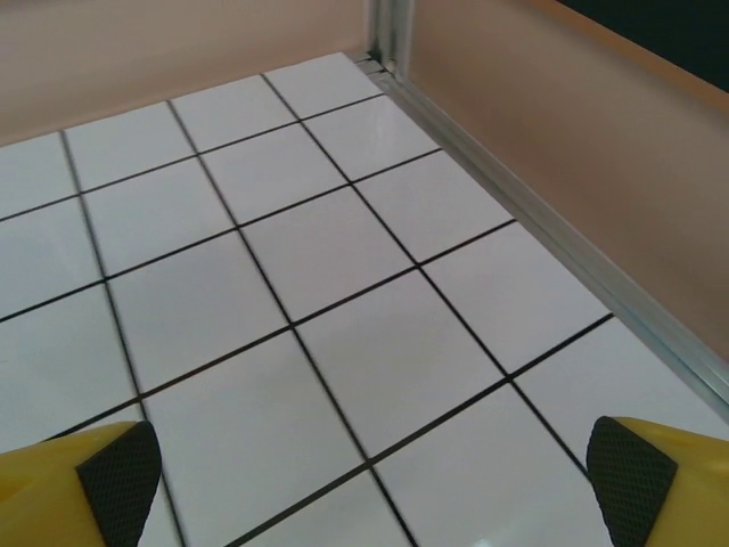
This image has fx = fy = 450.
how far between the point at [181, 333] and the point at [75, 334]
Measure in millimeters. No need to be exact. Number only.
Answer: 69
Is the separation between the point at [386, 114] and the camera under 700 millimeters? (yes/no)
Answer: yes
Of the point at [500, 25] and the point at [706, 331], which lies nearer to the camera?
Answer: point at [706, 331]
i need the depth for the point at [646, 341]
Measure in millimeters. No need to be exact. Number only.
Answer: 298
